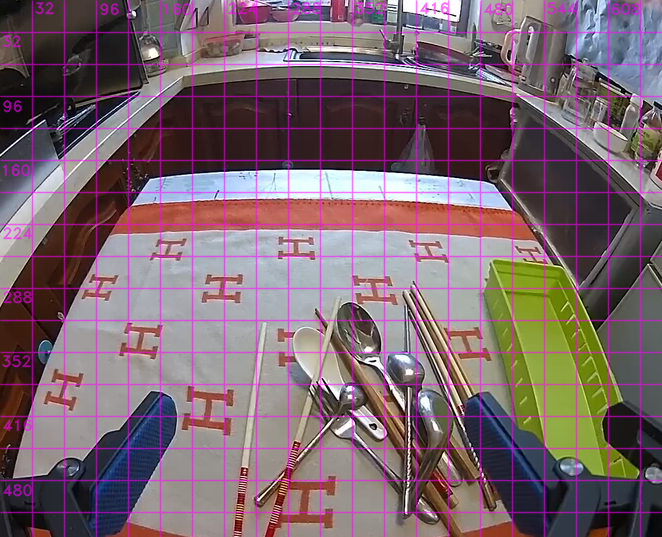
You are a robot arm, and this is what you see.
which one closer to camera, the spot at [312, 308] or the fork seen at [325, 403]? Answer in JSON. {"estimate": "fork seen at [325, 403]"}
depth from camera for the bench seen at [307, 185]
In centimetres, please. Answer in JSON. {"estimate_cm": 56.1}
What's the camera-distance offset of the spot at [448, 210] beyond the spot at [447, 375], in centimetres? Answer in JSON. {"estimate_cm": 21.6}
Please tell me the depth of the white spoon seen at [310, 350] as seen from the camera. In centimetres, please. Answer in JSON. {"estimate_cm": 31.0}
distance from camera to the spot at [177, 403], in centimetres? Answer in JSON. {"estimate_cm": 27.9}
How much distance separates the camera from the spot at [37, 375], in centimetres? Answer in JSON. {"estimate_cm": 34.0}
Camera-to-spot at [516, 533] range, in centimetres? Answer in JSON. {"estimate_cm": 19.6}
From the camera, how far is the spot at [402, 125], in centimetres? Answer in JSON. {"estimate_cm": 103.0}
